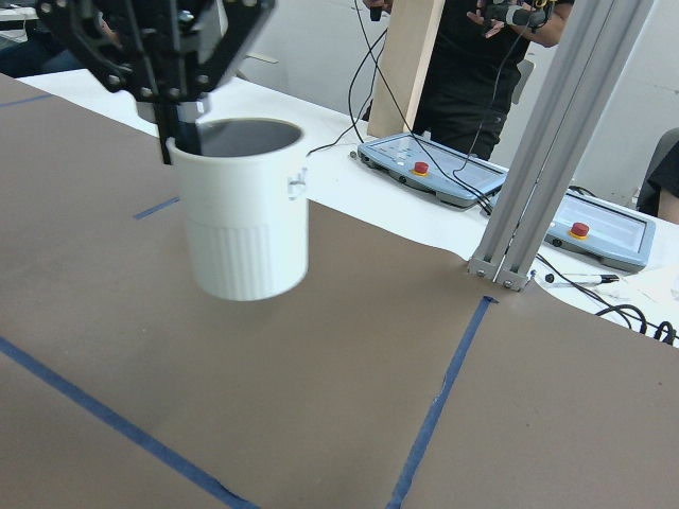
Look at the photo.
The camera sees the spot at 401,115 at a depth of 120.0 cm.
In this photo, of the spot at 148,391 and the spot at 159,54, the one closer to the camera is the spot at 159,54.
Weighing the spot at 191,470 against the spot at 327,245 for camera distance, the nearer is the spot at 191,470.
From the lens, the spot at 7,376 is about 37.2 cm away.
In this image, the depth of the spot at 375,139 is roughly 123.5 cm.
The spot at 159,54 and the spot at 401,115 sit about 97.5 cm from each other.
